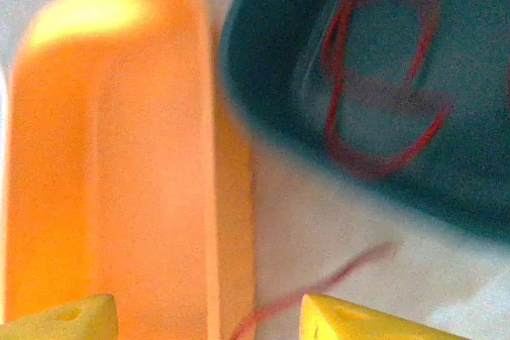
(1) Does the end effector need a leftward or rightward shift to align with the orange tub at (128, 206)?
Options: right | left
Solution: left
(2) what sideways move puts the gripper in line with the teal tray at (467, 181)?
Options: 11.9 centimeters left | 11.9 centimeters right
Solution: 11.9 centimeters right
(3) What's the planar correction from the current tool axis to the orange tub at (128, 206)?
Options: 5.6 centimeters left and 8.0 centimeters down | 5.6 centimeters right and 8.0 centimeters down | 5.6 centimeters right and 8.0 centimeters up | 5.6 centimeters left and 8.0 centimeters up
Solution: 5.6 centimeters left and 8.0 centimeters down
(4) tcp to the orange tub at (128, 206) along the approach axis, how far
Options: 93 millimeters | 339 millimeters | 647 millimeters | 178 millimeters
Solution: 178 millimeters
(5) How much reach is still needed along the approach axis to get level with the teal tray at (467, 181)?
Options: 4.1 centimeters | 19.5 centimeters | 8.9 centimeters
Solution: 8.9 centimeters
